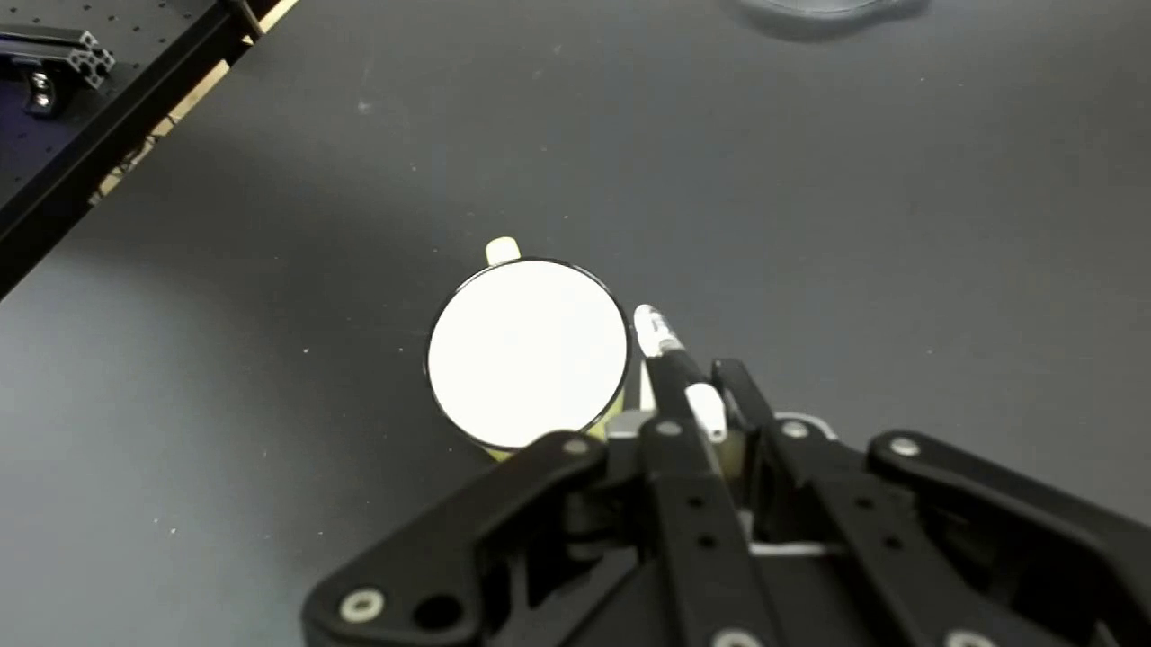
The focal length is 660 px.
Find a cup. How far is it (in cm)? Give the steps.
Position in the image: (529, 340)
Opposite edges: (472, 440), (593, 275)
Size in pixels = √((593 - 472)² + (440 - 275)²) = 205 px
Physical size ≈ 9.3 cm
Depth = focal length × physical size / size in pixels = 660 × 9.3 / 205 = 29.9 cm
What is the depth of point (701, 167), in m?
0.438
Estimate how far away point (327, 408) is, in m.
0.386
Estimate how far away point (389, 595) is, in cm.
8.5
